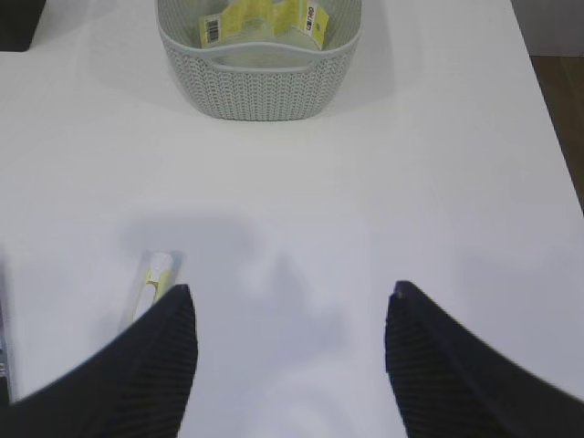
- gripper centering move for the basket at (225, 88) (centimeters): 4.3 to the left and 1.1 up
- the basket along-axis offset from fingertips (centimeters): 24.4
